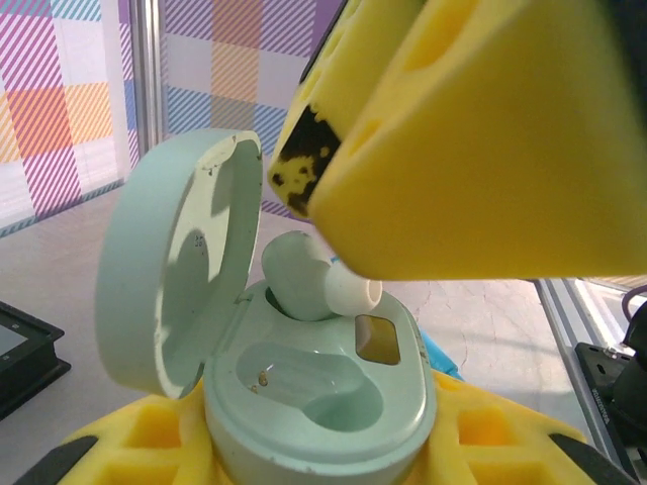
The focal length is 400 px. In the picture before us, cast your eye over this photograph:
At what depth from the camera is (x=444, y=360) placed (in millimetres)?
387

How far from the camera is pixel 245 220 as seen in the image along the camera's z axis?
3.49 inches

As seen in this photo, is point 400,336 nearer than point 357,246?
No

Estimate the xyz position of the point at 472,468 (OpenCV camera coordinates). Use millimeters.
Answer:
(21, 31, 54)

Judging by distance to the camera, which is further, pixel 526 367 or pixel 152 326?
pixel 526 367

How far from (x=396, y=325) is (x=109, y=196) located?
68.9 cm

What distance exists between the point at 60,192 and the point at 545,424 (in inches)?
28.21

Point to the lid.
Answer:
(173, 263)

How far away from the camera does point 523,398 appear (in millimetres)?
397

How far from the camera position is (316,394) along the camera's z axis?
6.5 centimetres

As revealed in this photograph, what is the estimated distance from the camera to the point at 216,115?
2.399 ft

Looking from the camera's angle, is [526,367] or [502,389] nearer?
[502,389]

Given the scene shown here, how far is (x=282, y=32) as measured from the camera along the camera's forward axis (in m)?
0.64

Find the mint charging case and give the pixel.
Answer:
[304, 435]

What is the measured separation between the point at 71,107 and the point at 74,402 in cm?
47.3

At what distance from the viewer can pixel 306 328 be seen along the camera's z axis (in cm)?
7.7

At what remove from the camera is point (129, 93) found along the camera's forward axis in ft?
2.33

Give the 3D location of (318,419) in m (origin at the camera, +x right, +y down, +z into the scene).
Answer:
(0.000, 0.028, 0.063)
